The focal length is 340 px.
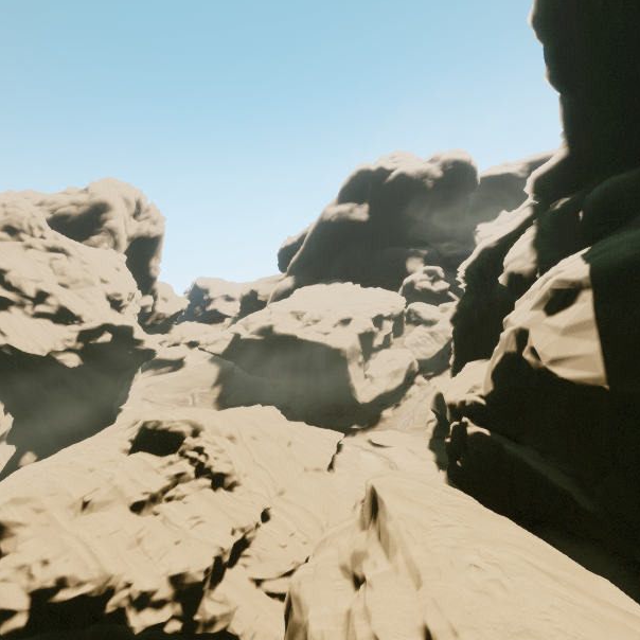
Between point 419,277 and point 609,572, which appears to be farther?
point 419,277

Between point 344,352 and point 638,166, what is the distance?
1362 inches

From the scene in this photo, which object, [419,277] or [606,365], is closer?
[606,365]

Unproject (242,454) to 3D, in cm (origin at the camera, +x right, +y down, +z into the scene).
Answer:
(-521, 897, 2278)

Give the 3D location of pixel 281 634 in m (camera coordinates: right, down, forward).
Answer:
(-1.83, 14.91, 16.20)

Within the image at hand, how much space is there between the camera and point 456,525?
33.8 feet

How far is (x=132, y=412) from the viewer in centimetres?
6524

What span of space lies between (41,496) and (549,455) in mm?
23397

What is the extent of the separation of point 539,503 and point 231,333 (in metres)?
49.4

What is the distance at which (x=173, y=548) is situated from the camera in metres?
16.3

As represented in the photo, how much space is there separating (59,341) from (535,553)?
2141 inches

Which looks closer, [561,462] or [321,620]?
[321,620]

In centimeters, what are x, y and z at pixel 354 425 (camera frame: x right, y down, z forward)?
(431, 1313, 4235)

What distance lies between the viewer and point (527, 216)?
1025 inches

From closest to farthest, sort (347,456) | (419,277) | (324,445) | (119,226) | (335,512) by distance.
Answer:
(335,512) → (324,445) → (347,456) → (419,277) → (119,226)

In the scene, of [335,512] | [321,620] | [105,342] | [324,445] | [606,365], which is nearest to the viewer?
[321,620]

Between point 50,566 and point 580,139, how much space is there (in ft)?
117

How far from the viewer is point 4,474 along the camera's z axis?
39.8m

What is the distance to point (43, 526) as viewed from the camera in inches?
596

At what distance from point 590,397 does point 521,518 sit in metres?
8.22

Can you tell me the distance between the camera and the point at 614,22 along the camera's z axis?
18214 mm

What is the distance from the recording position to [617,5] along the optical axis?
17.8 m

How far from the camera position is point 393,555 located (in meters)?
9.83
